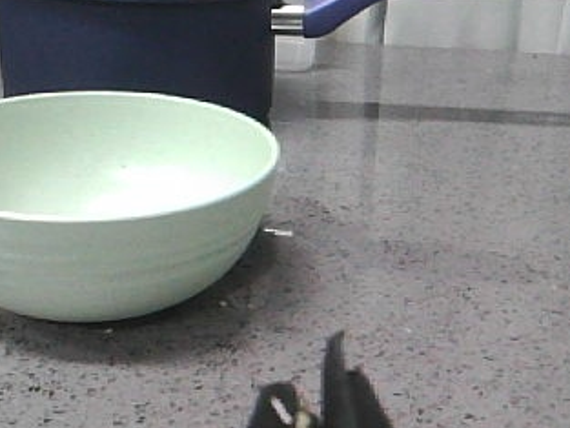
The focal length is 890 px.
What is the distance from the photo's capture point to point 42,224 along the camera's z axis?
0.27m

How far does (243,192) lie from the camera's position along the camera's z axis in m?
0.29

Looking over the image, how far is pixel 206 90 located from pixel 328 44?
0.911 ft

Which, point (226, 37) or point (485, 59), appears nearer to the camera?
point (226, 37)

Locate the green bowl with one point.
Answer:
(84, 203)

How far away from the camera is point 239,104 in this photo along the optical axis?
1.629ft

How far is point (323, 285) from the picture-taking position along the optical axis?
353 millimetres

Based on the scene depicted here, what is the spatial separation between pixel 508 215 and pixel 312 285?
121 millimetres

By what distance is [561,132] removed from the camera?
0.55 m

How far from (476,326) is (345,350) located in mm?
53

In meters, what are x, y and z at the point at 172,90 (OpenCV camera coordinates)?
(-0.059, -0.065, 0.468)

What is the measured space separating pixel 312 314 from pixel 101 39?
0.656ft

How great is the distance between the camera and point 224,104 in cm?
48.9

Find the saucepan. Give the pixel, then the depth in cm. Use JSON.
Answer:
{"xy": [133, 13], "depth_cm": 44.4}

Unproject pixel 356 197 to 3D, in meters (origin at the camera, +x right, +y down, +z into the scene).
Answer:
(0.035, -0.008, 0.436)

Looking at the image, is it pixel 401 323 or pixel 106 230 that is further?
pixel 401 323

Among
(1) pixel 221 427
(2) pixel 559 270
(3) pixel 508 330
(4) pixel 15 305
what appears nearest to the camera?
(1) pixel 221 427

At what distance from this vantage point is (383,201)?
0.43m

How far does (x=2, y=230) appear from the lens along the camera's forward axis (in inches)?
10.59
